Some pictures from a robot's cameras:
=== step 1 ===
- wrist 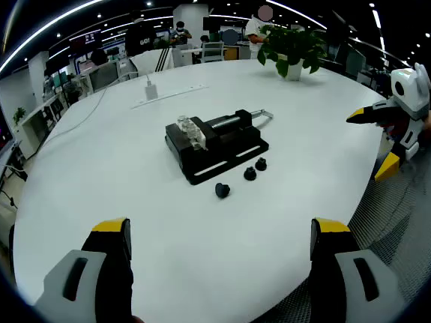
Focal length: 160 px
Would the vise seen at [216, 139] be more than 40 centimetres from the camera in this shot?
no
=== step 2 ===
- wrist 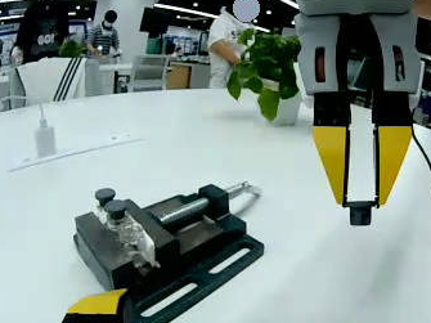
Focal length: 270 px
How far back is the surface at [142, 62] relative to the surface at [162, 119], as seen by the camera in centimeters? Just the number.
232.2
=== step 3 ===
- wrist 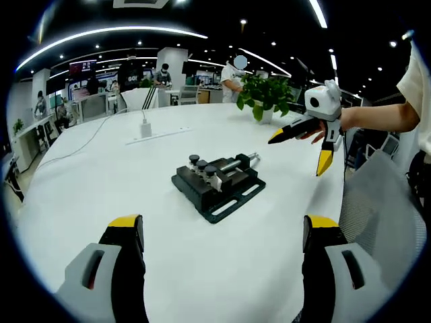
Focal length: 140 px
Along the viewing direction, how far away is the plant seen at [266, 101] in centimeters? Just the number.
70.9
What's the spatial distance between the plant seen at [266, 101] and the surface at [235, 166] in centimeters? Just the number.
57.3
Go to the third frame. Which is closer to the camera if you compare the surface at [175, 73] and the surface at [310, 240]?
surface at [310, 240]
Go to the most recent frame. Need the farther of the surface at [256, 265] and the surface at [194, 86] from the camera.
surface at [194, 86]
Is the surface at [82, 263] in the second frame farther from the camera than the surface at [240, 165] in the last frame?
no
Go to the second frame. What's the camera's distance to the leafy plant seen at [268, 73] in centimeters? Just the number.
73.2
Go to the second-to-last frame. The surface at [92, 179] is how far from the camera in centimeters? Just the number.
37.6
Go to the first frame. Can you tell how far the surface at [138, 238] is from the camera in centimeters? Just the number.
15.9
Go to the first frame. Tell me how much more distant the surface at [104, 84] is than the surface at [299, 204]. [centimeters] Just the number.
124.8
